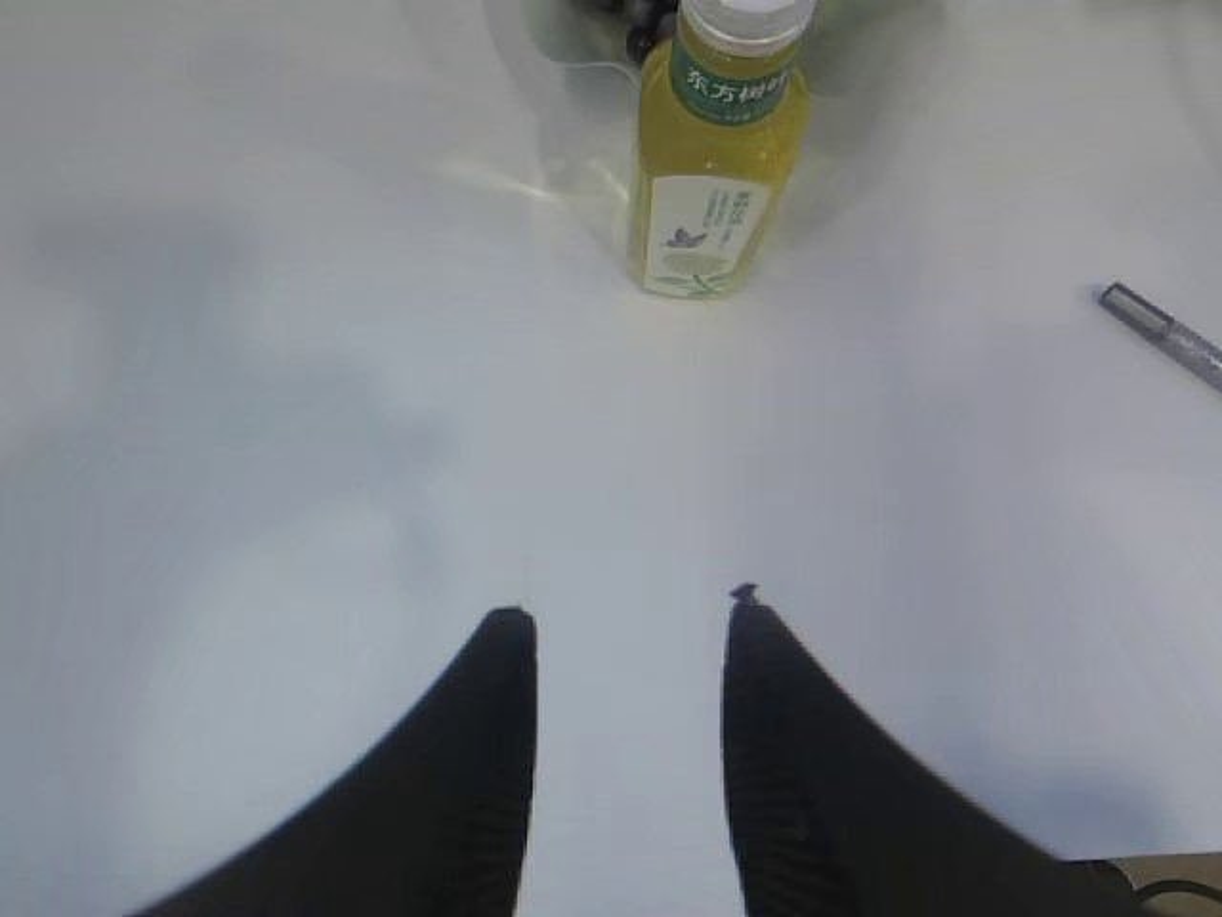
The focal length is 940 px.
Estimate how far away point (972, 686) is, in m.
0.43
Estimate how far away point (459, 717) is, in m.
0.09
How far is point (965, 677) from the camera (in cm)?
42.7
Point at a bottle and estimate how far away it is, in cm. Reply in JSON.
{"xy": [722, 90], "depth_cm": 30.5}
